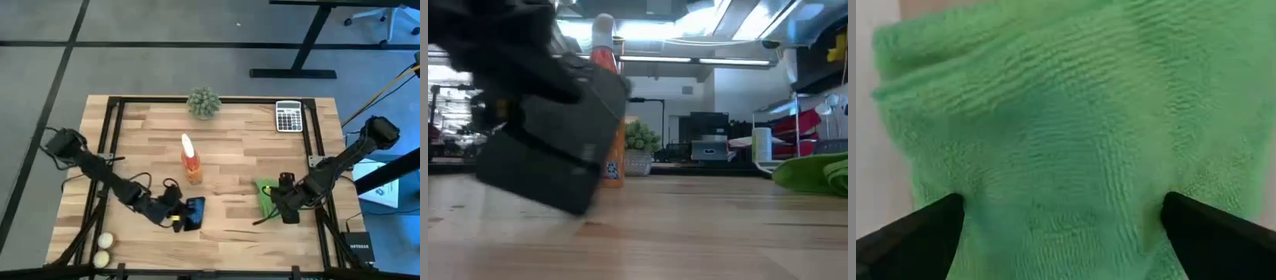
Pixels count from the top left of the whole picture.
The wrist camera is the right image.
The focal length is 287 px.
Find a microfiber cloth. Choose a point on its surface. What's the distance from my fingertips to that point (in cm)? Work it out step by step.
Where the fingertips would meet: at (1070, 206), depth ≈ 10.9 cm
Microfiber cloth: at (1068, 149), depth ≈ 10.6 cm
Forward = object depth - fingertip depth = 10.6 - 10.9 = -0.3 cm
Right of the fingertips ≈ -0.1 cm
Down from the fingertips ≈ -2.1 cm
Total distance = √(forward² + right² + down²) = √((-0.3)² + (-0.1)² + (-2.1)²) = 2.1 cm
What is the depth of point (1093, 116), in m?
0.103
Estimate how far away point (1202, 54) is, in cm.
10.8
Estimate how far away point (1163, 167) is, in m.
0.113
